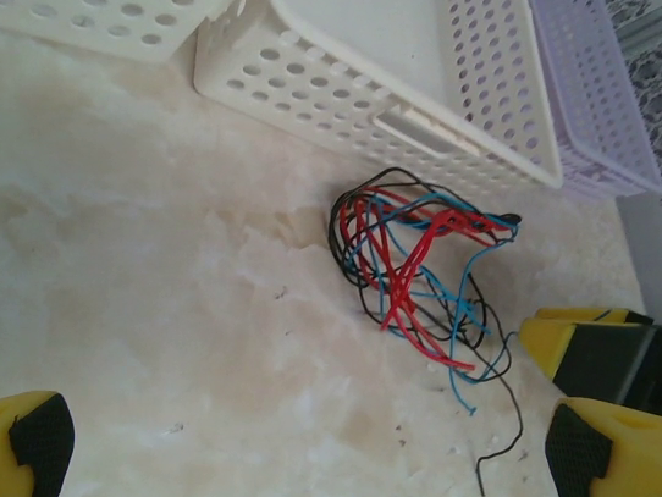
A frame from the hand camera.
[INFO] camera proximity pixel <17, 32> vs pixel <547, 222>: Pixel <17, 32>.
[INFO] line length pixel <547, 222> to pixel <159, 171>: 0.424m.
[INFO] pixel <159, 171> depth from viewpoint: 0.222m.
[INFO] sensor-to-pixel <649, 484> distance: 0.071m.
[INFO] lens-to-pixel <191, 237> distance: 0.225m.
